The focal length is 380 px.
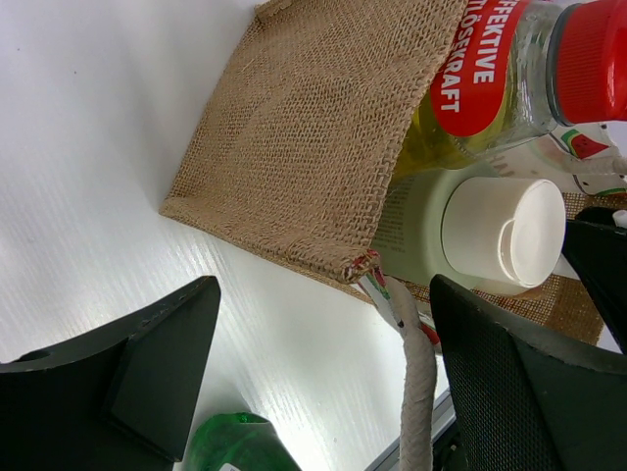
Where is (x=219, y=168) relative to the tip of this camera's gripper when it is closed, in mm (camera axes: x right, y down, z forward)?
(-49, -52, 36)

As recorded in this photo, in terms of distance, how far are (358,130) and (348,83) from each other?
0.084ft

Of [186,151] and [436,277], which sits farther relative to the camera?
[186,151]

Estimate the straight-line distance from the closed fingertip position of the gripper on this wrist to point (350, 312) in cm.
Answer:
17.0

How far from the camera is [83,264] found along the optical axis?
0.191m

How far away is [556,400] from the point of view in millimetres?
67

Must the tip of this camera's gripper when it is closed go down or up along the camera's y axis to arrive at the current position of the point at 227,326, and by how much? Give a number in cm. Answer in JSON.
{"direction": "down", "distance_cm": 3.9}

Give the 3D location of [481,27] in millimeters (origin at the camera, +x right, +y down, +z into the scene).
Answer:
(47, -60, 109)

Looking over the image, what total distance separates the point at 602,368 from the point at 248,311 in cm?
21.5

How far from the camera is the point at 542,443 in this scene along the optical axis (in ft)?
0.234

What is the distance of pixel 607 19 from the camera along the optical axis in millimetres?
93

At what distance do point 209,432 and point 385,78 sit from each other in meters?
0.235

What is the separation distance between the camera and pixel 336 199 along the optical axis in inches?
4.38

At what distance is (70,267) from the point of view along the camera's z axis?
188mm

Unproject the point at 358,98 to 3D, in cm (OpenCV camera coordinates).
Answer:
(1.3, -4.5, 12.4)

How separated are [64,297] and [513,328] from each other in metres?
0.199

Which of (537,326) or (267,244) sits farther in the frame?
(267,244)

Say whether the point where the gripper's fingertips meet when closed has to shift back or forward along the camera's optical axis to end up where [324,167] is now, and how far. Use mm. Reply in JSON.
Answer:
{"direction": "back", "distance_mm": 26}

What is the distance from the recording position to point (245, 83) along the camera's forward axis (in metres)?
0.195

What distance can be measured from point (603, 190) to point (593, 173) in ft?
0.062

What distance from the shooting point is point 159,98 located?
20.0 centimetres

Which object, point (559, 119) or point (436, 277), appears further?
point (436, 277)

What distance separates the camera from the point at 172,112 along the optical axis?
0.205m

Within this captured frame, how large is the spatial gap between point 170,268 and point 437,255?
0.478 ft

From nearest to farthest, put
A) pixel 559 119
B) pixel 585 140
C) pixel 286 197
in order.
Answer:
1. pixel 559 119
2. pixel 286 197
3. pixel 585 140

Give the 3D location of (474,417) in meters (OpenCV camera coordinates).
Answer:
(0.043, 0.050, 0.104)

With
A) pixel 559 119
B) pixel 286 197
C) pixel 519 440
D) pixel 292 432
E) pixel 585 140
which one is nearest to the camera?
pixel 519 440
